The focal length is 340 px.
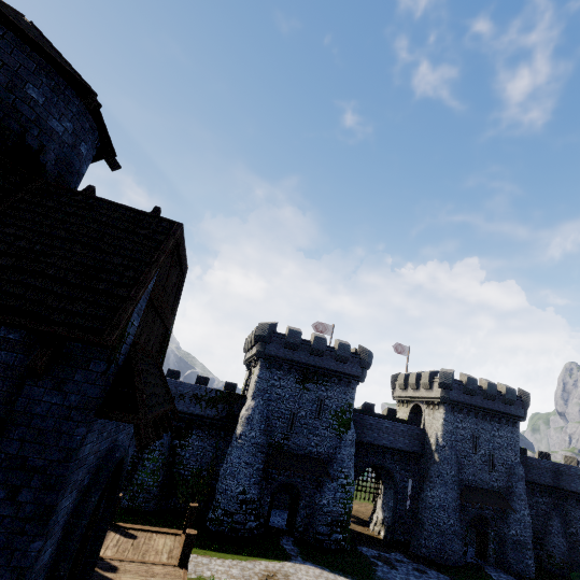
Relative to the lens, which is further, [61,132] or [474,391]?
[474,391]

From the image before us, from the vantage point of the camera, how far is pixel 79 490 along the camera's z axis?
6244 mm

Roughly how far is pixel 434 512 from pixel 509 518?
333 inches

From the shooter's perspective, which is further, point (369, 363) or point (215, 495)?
point (369, 363)

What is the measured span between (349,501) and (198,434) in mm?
14751

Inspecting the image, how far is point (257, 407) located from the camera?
30.3 m

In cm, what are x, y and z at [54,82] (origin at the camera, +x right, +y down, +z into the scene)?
(-547, -483, 854)

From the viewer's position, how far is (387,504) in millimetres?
35255

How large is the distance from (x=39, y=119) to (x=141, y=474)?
93.5ft

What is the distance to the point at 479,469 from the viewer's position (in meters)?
33.7

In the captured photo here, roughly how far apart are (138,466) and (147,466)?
3.66ft

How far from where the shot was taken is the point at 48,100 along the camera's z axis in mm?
8472

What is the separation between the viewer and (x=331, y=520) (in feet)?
94.1

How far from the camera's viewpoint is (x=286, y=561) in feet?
76.6

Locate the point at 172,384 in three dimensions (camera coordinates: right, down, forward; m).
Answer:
(-10.57, 8.74, 31.97)

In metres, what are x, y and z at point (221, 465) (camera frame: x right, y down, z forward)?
(-6.15, 16.06, 31.44)

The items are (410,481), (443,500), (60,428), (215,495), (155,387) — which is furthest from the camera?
(410,481)

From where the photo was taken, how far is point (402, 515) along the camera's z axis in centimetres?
3392

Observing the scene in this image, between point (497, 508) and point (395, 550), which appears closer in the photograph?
point (395, 550)

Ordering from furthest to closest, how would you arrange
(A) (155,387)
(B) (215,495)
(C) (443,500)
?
(C) (443,500)
(B) (215,495)
(A) (155,387)

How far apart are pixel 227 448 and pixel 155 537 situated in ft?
63.0

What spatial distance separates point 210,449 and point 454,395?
24.9 m

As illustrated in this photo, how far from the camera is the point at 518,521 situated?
106ft
